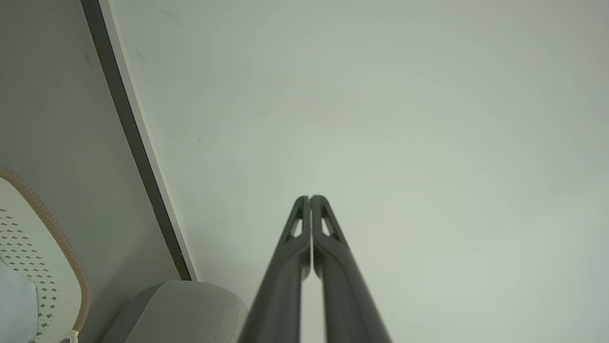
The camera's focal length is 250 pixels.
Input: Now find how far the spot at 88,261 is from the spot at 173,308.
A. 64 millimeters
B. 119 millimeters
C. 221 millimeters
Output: C
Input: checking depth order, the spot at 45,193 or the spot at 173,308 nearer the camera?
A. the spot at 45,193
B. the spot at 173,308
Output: A
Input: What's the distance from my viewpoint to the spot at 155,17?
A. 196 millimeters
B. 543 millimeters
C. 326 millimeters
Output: B
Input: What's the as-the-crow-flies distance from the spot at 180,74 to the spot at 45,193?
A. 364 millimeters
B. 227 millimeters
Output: A
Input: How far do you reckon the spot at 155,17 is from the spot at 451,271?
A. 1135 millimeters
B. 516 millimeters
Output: A
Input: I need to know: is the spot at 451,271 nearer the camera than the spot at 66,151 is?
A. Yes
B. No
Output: B
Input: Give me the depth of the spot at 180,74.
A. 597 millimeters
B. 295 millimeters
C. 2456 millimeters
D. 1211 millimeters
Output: A
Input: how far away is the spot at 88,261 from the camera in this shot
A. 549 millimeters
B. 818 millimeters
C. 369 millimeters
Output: A
